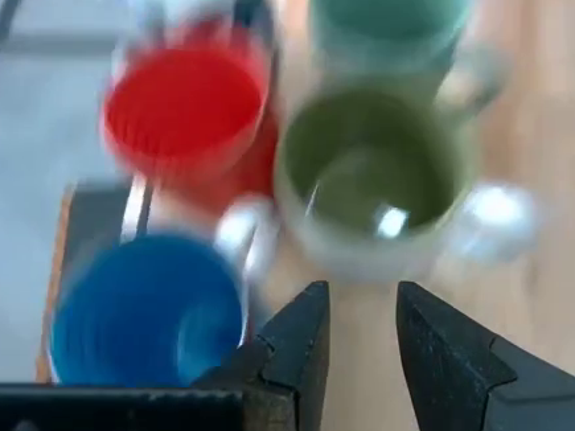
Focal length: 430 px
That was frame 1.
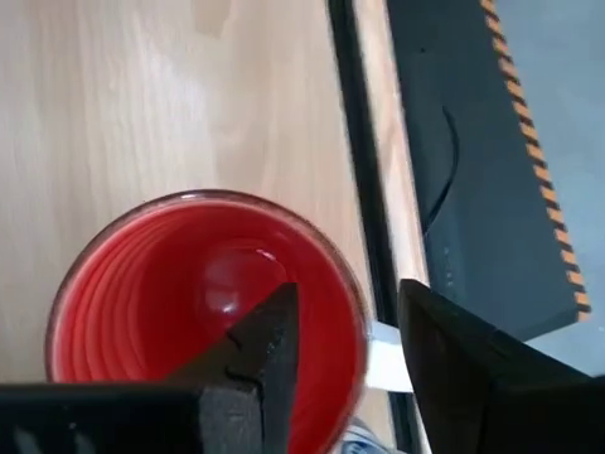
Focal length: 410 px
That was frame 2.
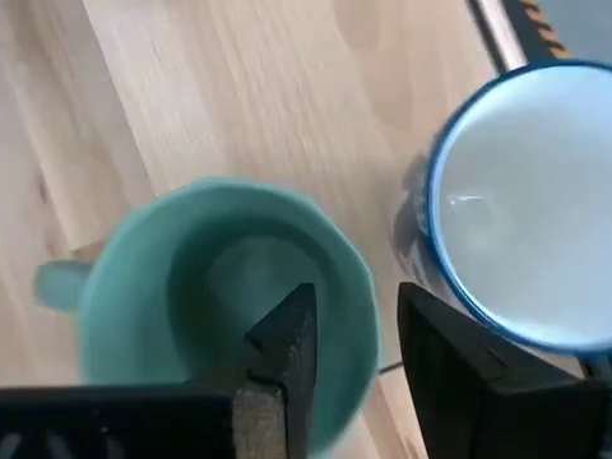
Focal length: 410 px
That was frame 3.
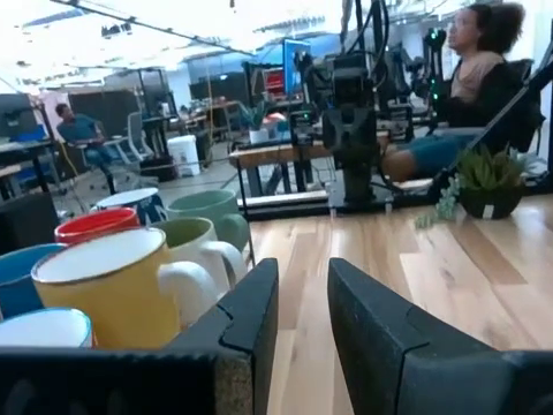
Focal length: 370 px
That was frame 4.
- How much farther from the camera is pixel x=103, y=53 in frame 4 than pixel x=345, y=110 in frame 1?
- 4368 mm.
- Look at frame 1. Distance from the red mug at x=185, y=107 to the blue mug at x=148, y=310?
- Around 111 mm.
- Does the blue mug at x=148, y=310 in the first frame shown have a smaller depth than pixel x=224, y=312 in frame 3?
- No.
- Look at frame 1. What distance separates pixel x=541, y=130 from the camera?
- Around 321 mm.
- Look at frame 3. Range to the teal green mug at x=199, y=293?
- Around 177 mm.
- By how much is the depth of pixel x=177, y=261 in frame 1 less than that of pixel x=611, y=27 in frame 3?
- 55 mm.
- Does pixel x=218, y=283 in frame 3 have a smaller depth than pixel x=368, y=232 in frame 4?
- Yes.
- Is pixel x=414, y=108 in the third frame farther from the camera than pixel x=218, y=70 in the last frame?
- No.
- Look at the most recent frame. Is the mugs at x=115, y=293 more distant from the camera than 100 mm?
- Yes.
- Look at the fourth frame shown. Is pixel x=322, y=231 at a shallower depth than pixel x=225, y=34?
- Yes.
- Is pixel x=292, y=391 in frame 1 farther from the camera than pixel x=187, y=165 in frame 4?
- No.
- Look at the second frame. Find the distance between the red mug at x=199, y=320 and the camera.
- Around 188 mm.
